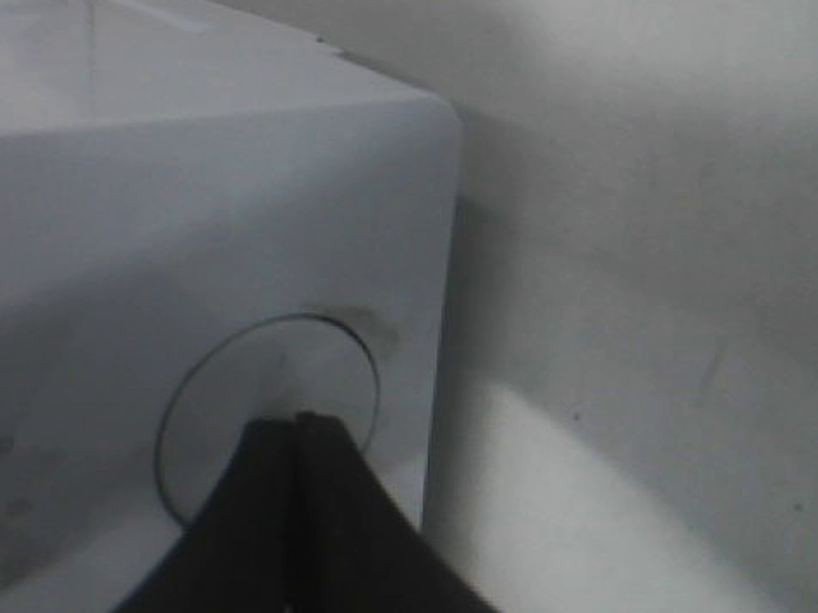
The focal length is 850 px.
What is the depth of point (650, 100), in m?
0.113
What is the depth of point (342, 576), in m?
0.078
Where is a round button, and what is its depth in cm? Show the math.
Location: (219, 411)
Edges: (153, 454), (373, 357)
Size in the image = sqrt((373 - 153)**2 + (454 - 357)**2) = 240 px
Physical size ~ 3.5 cm
Depth = focal length * physical size / size in the image = 850 * 3.5 / 240 = 12.4 cm
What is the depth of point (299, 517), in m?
0.098
